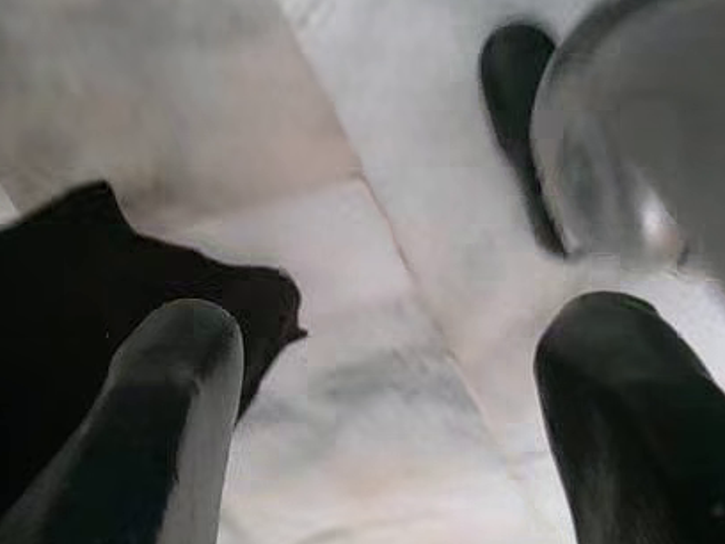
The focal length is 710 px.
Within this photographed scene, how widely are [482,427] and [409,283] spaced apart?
156 mm

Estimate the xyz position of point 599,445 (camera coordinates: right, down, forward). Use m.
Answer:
(0.028, 0.020, 0.082)

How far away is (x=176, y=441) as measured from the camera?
0.226 feet

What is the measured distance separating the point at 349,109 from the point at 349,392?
0.845 ft

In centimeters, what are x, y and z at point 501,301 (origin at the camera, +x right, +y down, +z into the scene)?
(12.3, 2.6, 62.4)

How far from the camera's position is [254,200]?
62.2cm

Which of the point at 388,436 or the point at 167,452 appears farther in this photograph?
the point at 388,436

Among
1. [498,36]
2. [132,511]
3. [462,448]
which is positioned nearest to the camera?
[132,511]

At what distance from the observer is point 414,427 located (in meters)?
0.670

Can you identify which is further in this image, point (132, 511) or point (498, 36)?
point (498, 36)

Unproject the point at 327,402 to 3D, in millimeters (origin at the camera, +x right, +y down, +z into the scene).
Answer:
(-32, 125, 674)

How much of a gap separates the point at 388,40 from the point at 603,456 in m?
0.533

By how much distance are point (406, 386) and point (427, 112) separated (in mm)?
246

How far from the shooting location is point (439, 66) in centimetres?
57.4

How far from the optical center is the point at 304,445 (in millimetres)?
691

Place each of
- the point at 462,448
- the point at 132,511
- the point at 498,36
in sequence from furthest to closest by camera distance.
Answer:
1. the point at 462,448
2. the point at 498,36
3. the point at 132,511

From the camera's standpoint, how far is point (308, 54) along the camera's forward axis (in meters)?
0.583

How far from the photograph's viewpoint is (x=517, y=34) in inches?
21.72

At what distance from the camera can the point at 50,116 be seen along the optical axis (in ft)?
2.043

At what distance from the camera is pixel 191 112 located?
607mm

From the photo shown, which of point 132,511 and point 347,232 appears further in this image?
point 347,232

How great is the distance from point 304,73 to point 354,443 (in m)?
0.343

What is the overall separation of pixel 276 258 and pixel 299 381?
0.400 ft
